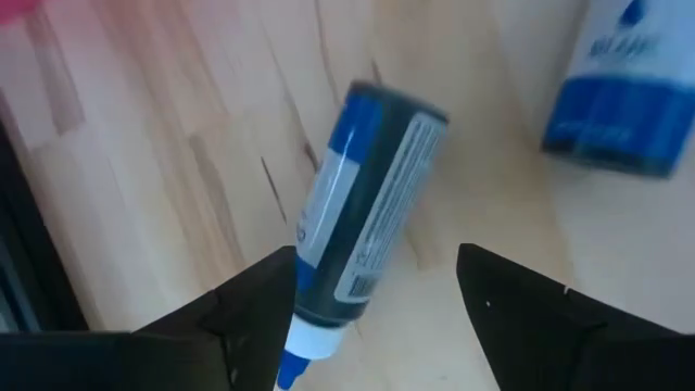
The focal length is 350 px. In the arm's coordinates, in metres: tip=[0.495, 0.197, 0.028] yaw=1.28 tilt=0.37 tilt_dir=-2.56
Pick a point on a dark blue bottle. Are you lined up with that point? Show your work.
Dark blue bottle: pixel (364, 206)
Spot straight below the gripper: (386, 255)
Error right in the picture ≈ -0.006 m
Error up in the picture ≈ 0.017 m
Picture right, in the arm's axes = (cos(yaw), sin(yaw)) = (cos(1.28), sin(1.28)) = (0.287, 0.958)
Picture up, in the arm's axes = (-sin(yaw), cos(yaw)) = (-0.958, 0.287)
Move = error right * picture right + error up * picture up = -0.006 * (0.287, 0.958) + 0.017 * (-0.958, 0.287) = (-0.018, -0.001) m
Target = tip + move = (0.495, 0.197) + (-0.018, -0.001) = (0.477, 0.196) m
Length of the move = sqrt((-0.018)^2 + (-0.001)^2) = 0.018 m
Lined up (within 0.02 m)? 0.018 < 0.02, so yes
